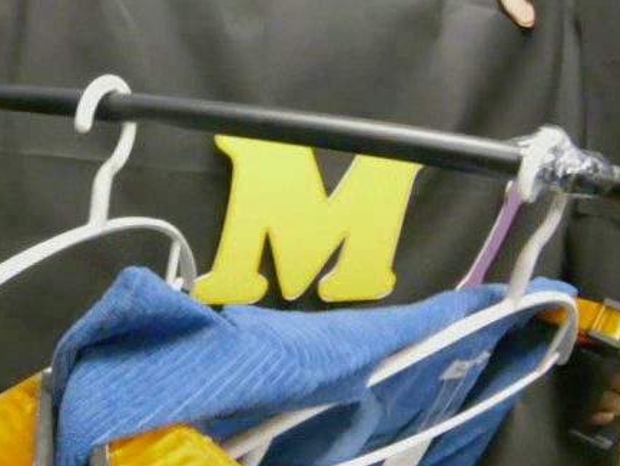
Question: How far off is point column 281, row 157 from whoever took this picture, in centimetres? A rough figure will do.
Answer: ~55 cm

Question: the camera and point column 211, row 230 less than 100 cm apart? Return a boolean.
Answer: true

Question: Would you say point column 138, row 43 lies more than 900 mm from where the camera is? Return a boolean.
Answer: false

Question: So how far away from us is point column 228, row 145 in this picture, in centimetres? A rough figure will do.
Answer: ~51 cm

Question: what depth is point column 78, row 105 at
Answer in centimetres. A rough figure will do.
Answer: ~20 cm

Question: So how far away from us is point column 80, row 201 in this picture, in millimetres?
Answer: ~457 mm

